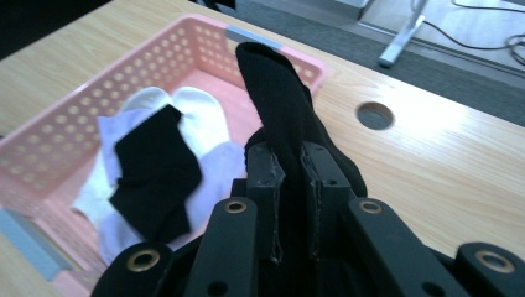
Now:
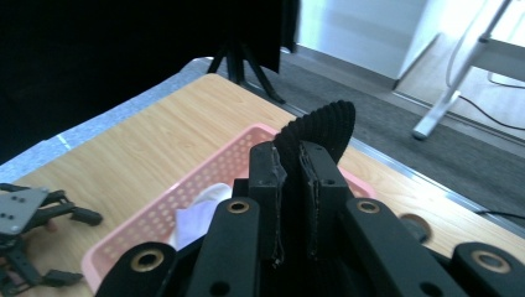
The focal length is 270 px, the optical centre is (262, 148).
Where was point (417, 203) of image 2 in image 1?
[379, 92]
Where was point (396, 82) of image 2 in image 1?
[361, 10]
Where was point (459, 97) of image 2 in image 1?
[424, 22]
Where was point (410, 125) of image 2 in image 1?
[376, 54]
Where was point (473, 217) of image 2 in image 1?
[435, 98]
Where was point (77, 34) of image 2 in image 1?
out of view
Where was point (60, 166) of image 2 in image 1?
out of view
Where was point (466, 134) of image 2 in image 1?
[430, 58]
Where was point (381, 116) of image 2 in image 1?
[347, 48]
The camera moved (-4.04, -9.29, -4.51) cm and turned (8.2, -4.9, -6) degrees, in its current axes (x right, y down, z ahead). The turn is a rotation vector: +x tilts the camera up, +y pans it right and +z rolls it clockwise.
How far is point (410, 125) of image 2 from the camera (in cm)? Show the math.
Match in image 1: (376, 54)
Lens distortion: small
With the camera's turn undone = (376, 54) rotated by (-8.2, 4.9, 6) degrees = (407, 106)
Parallax in y = 106 - 125 = -19 px
Pixels from centre = 106 - 148 = -42 px
Depth = (focal length * move down - pixels from centre * move ahead) / parallax = (270 * (-9.29) - (-42) * (-4.51)) / (-19) = (-2508.3 - 189.42) / (-19) = -2697.72 / (-19) = 142.0 cm
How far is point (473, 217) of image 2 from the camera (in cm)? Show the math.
Match in image 1: (435, 98)
Lens distortion: small
With the camera's turn undone = (435, 98) rotated by (-8.2, 4.9, 6) degrees = (470, 156)
Parallax in y = 156 - 217 = -61 px
Pixels from centre = 156 - 148 = 8 px
Depth = (focal length * move down - pixels from centre * move ahead) / parallax = (270 * (-9.29) - 8 * (-4.51)) / (-61) = (-2508.3 - (-36.08)) / (-61) = -2472.22 / (-61) = 40.5 cm
